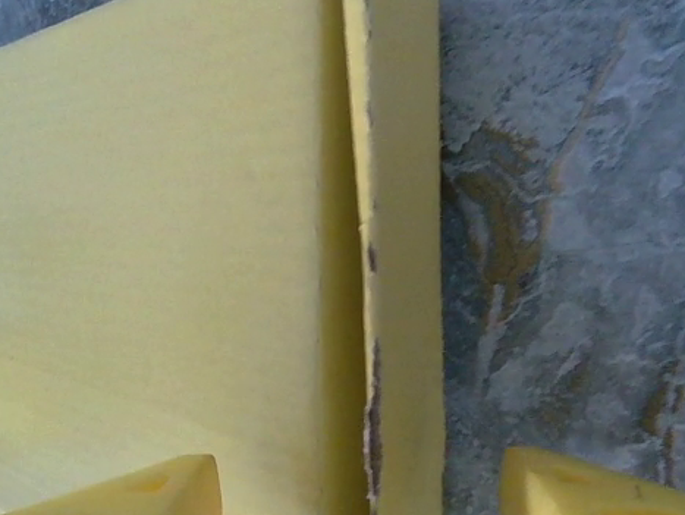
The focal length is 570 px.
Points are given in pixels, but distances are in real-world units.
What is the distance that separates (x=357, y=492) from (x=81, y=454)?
8.5cm

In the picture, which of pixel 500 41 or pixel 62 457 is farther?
pixel 62 457

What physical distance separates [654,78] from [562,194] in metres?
0.023

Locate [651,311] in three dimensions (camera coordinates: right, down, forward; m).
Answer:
(0.051, 0.009, 0.093)

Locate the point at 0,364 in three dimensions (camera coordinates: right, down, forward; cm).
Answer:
(-10.0, 3.1, 16.9)

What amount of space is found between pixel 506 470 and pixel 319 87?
67 millimetres

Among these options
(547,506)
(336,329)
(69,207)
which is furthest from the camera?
(69,207)

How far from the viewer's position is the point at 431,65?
0.099 meters

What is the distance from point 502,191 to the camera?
0.107 metres

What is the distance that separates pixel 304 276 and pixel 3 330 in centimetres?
11.8

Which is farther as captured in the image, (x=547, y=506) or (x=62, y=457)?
(x=62, y=457)

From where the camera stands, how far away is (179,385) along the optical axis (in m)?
0.117

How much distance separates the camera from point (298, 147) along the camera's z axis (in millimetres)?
92

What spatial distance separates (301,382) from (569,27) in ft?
0.247

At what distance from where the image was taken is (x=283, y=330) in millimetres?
96

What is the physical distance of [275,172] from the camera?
9.5 centimetres

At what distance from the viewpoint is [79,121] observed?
0.134 m

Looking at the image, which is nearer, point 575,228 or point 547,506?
point 547,506

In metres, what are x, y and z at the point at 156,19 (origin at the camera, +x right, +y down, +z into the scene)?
(-0.038, -0.048, 0.116)

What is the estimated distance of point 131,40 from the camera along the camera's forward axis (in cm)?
12.1

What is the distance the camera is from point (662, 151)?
0.090 metres

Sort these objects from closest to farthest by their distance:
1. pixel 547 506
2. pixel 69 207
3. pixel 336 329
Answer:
pixel 547 506
pixel 336 329
pixel 69 207

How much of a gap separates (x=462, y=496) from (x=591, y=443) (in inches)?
1.21
